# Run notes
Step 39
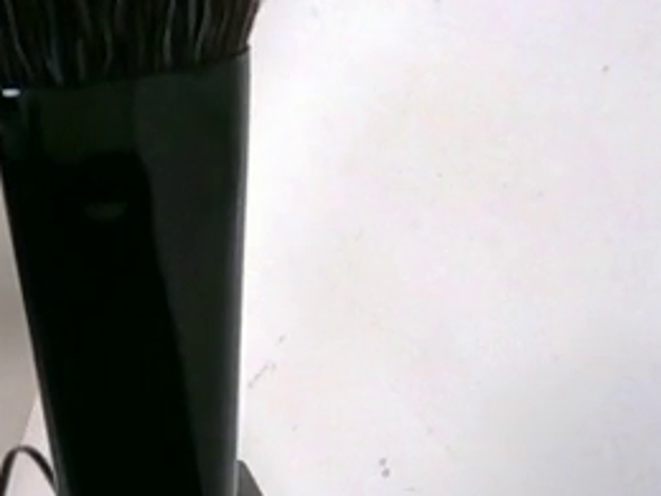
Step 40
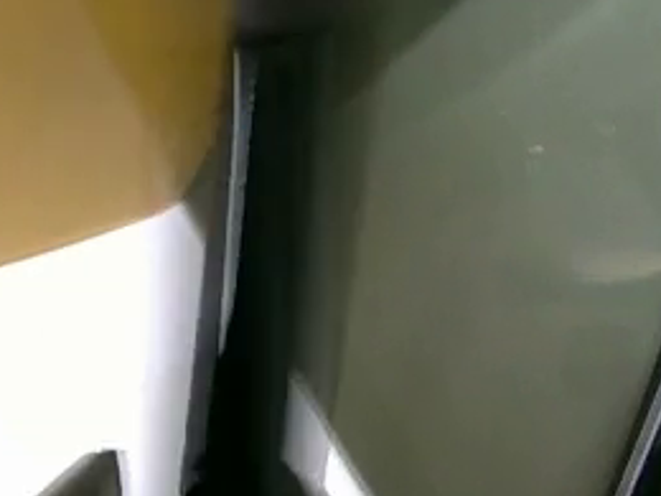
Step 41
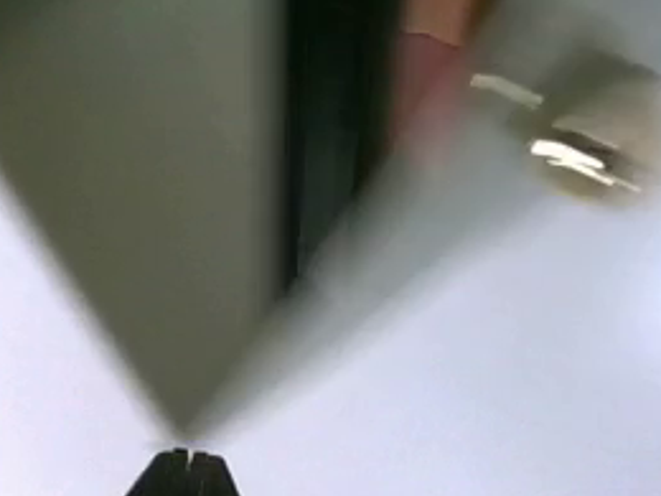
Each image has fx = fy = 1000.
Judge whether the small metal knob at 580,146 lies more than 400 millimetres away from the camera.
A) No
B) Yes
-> A) No
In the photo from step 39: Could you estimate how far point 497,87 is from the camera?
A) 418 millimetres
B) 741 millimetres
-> A) 418 millimetres
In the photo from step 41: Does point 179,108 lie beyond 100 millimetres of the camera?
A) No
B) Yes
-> B) Yes
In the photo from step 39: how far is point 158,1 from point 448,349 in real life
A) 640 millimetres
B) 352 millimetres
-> B) 352 millimetres
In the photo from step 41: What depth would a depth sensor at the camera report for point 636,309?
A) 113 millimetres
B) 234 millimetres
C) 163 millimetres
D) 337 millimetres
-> B) 234 millimetres
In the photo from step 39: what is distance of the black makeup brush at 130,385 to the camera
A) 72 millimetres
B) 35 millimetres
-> A) 72 millimetres
